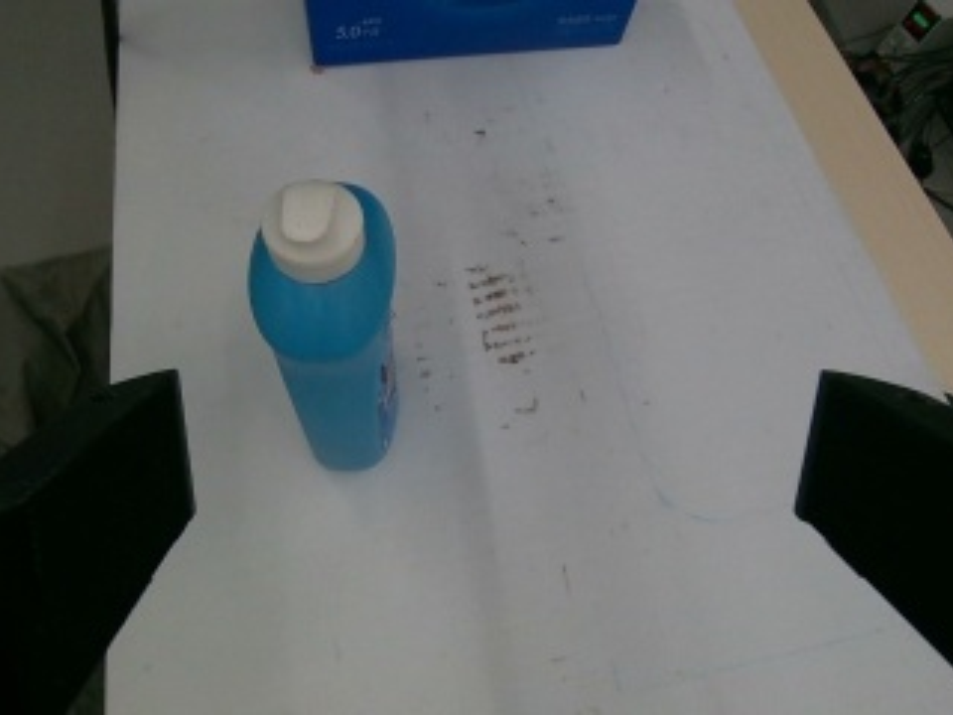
I'd like to know the width of the white cap located at (314, 215).
=> about 3.1 centimetres
please estimate depth for the blue bottle located at (323, 254)
=> about 20.5 centimetres
The white cap located at (314, 215) — depth?
=> about 19.9 centimetres
